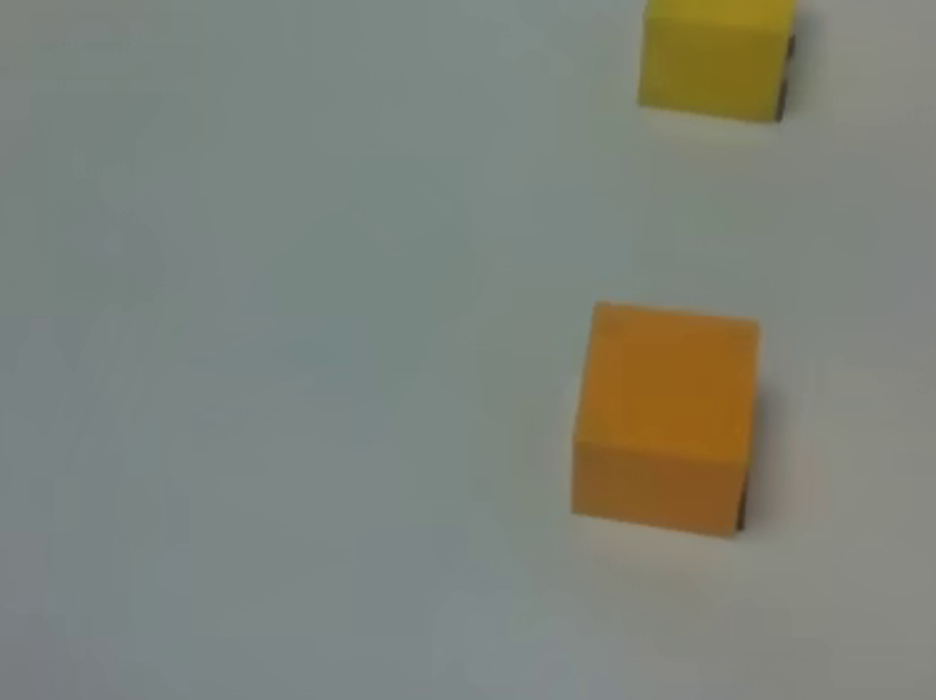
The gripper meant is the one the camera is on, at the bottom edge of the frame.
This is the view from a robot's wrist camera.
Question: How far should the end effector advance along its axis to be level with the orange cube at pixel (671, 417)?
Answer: 207 millimeters

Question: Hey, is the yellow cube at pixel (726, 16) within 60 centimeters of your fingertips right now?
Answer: yes

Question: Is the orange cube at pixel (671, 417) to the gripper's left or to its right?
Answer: right

